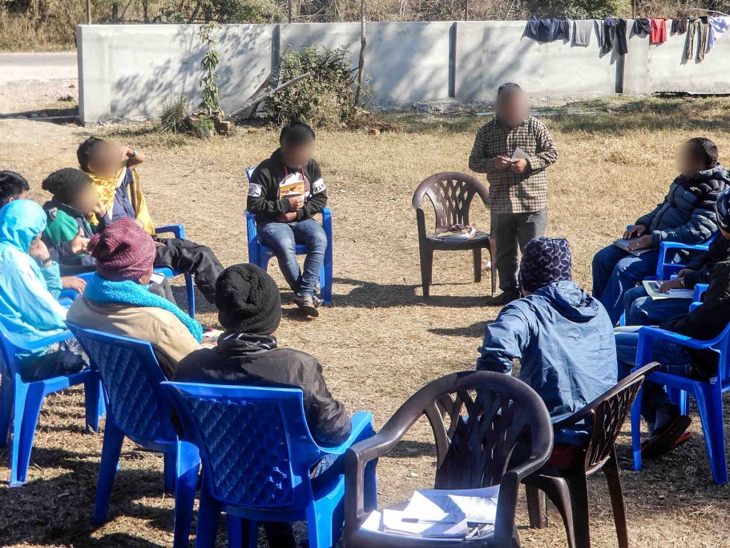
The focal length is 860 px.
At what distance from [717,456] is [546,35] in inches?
543

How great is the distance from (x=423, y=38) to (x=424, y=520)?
46.4 ft

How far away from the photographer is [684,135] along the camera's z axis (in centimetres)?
1308

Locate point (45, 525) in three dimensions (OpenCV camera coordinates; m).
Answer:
(-1.40, 1.10, 3.78)

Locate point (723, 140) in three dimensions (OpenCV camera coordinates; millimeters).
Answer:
(5356, -2001, 12895)

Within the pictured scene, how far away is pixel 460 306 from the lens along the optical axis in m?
7.12

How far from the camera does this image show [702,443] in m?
4.50

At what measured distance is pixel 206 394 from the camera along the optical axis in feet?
9.48

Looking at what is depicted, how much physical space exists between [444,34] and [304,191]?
1010 centimetres

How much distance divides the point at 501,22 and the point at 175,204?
8.89m

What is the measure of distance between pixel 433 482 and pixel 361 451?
1.43 meters

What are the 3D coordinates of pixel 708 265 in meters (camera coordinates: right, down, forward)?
(2.04, -0.05, 5.11)

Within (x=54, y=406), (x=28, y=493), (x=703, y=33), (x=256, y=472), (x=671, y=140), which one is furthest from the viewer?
(x=703, y=33)

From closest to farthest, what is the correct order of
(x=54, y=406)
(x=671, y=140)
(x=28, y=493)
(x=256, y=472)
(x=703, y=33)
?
(x=256, y=472), (x=28, y=493), (x=54, y=406), (x=671, y=140), (x=703, y=33)

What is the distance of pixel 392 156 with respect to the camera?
12311 mm

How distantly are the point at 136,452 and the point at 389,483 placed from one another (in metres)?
1.35

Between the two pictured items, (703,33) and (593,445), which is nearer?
(593,445)

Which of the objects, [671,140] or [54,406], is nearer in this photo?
[54,406]

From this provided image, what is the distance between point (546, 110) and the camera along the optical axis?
632 inches

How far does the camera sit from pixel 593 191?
34.2 ft

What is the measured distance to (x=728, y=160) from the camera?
1169 cm

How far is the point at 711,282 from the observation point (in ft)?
13.7

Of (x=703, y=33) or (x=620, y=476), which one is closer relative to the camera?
(x=620, y=476)
